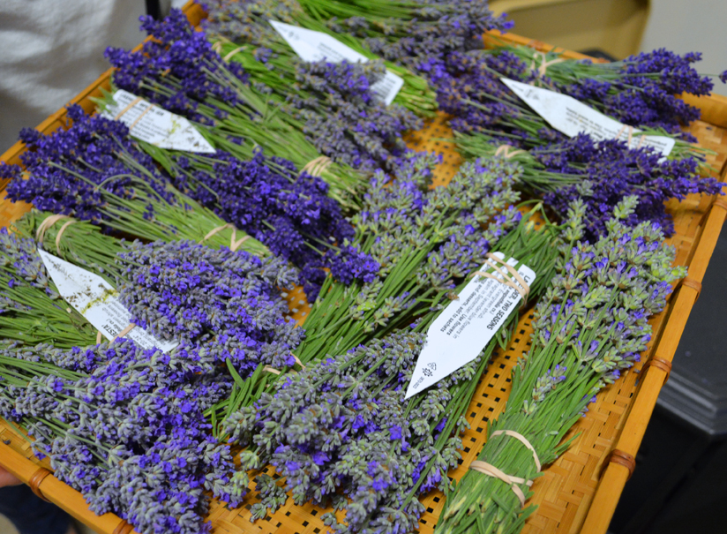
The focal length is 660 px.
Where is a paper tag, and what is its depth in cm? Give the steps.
Position in the image: (583, 118)
Opposite edges: (500, 78), (670, 150)
Size in pixels = sqrt((670 - 500)^2 + (150 - 78)^2) = 185 px
Actual size: about 13.8 cm
Depth = focal length * actual size / size in pixels = 660 * 13.8 / 185 = 49.2 cm
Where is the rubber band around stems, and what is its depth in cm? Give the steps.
Position in the image: (504, 475)
Opposite edges: (501, 430), (520, 506)
Size in pixels = sqrt((520 - 501)^2 + (506 - 430)^2) = 78 px
Actual size: about 4.0 cm
Depth = focal length * actual size / size in pixels = 660 * 4.0 / 78 = 33.8 cm
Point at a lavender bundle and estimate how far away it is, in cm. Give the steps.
Position in the image: (373, 419)
Opposite edges: (254, 515), (558, 231)
Size in pixels = sqrt((558 - 254)^2 + (515 - 231)^2) = 416 px
Actual size: about 21.3 cm
Depth = focal length * actual size / size in pixels = 660 * 21.3 / 416 = 33.8 cm
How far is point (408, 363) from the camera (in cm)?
36.7
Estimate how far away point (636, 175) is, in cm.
43.0
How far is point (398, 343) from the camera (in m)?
0.37
